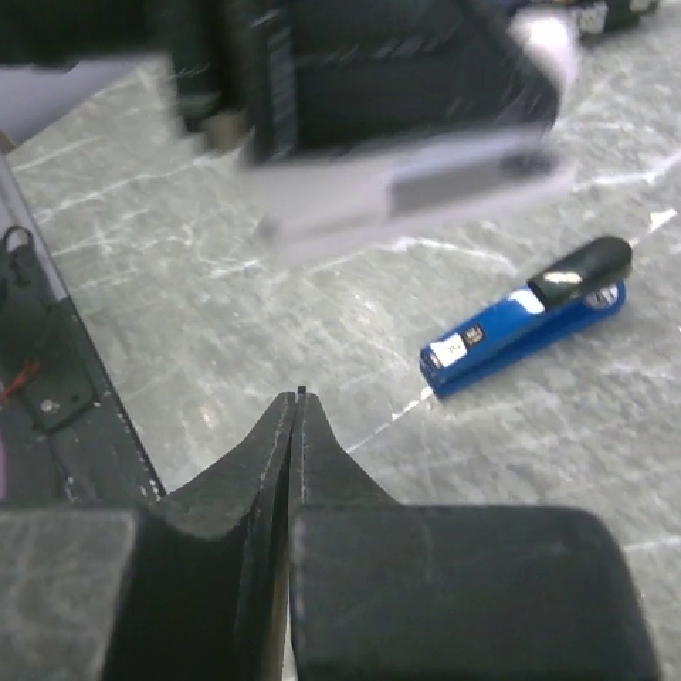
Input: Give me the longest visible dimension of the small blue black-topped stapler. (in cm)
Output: 14.7 cm
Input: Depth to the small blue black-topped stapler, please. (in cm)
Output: 34.5 cm
